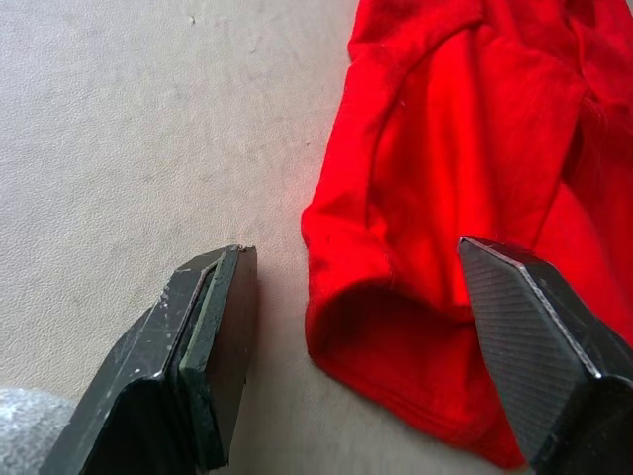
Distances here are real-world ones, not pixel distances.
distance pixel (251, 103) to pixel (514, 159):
0.093 m
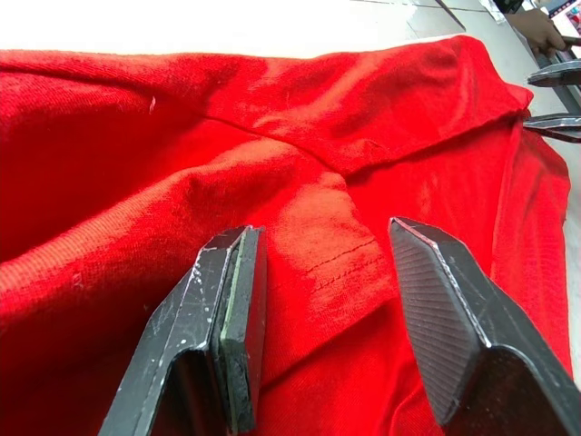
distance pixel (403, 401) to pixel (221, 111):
0.103 m
